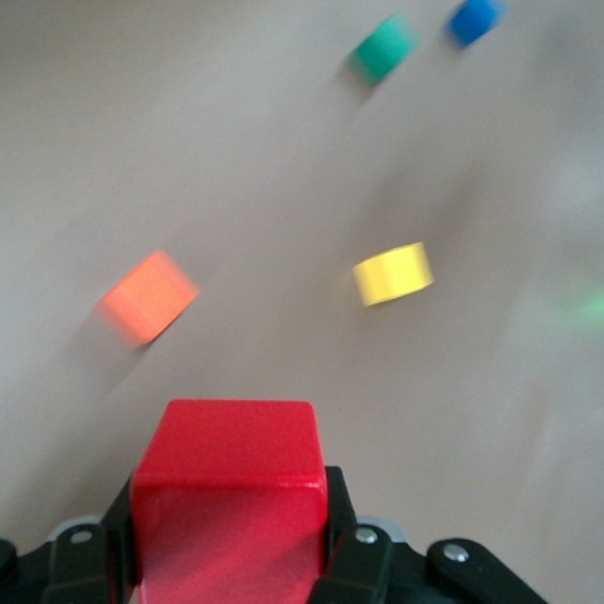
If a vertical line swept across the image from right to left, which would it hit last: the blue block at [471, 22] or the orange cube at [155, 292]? The orange cube.
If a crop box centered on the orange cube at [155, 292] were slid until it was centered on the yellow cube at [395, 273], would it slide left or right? Right.
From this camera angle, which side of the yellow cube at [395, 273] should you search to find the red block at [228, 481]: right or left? Left.
